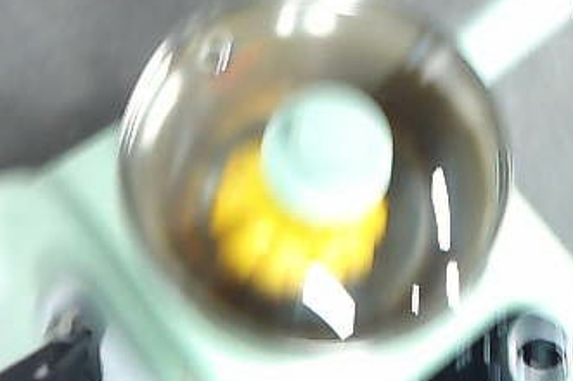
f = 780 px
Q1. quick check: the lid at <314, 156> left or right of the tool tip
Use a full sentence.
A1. Compared with the jaws, the lid at <314, 156> is off to the left.

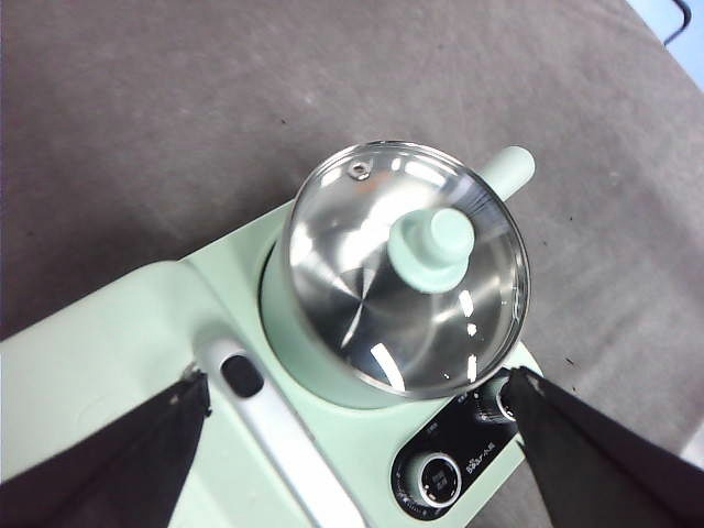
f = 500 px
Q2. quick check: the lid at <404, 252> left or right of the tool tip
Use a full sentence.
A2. Compared with the jaws, the lid at <404, 252> is off to the right.

